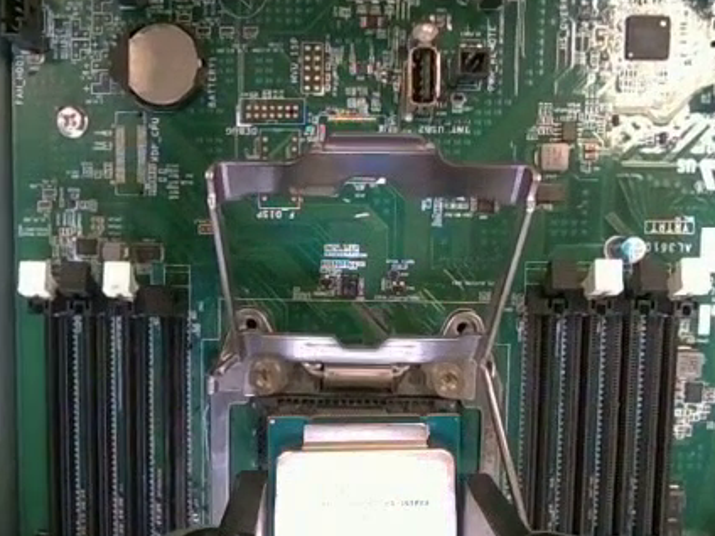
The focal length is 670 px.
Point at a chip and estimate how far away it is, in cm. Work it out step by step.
Pixel: (648, 32)
Edge pixels: (624, 37), (670, 37)
Span in pixels = 670 - 624 = 46 px
Actual span ≈ 1.1 cm
Depth = focal length × actual span / span in pixels = 670 × 1.1 / 46 = 16.0 cm
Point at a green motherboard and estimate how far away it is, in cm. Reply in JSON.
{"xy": [599, 76], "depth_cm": 16.5}
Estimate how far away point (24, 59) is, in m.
0.170
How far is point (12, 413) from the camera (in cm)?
17.5
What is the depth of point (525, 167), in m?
0.119
